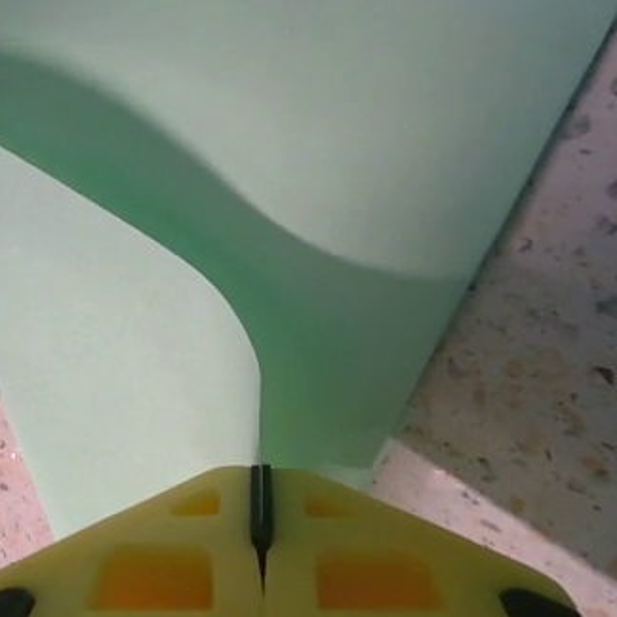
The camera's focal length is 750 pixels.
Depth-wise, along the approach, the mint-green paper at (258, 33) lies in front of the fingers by 1.4 inches.
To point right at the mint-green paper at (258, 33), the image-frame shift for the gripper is up.
